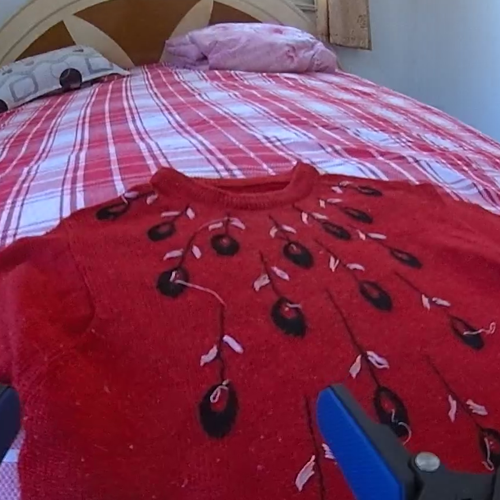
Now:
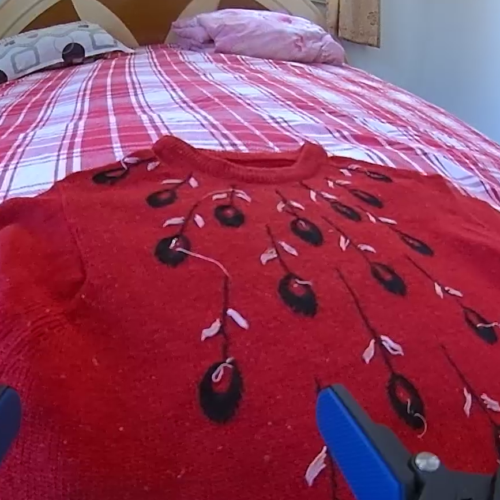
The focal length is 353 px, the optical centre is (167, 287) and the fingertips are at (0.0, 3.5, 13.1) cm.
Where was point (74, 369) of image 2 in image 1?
[87, 397]
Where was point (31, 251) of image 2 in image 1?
[43, 289]
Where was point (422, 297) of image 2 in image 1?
[408, 310]
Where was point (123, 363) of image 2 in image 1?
[130, 389]
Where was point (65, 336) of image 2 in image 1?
[78, 367]
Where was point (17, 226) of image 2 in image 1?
[28, 265]
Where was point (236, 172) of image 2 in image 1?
[230, 200]
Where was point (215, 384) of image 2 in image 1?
[213, 405]
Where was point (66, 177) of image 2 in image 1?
[71, 214]
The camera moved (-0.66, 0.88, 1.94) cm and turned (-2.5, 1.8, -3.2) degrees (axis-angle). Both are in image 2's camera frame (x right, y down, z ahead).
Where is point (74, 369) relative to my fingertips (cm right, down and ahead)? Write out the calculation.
Same point in image 1: (87, 397)
Lens distortion: small
Corrected for the turn = (87, 397) rotated by (2.5, -1.8, 3.2) degrees = (71, 376)
Disparity in y = 376 - 369 = 7 px, too small to triangulate
Depth ≈ 14.3 cm
Right of the camera ≈ -3.9 cm
Down from the camera ≈ 3.5 cm
From the fingertips = (right, down, depth) - fingertips = (-3.9, 3.5, 14.3) - (0.0, 3.5, 13.1) = (-3.9, 0.0, 1.2) cm
Between the fingers? maybe
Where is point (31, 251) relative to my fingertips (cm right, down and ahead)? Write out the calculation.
Same point in image 1: (43, 289)
Lens distortion: too large to triangulate
Depth ≈ 20.2 cm
Right of the camera ≈ -8.2 cm
Down from the camera ≈ -2.2 cm
From the fingertips = (right, down, depth) - fingertips = (-8.2, -2.2, 20.2) - (0.0, 3.5, 13.1) = (-8.2, -5.7, 7.1) cm
Between the fingers? no
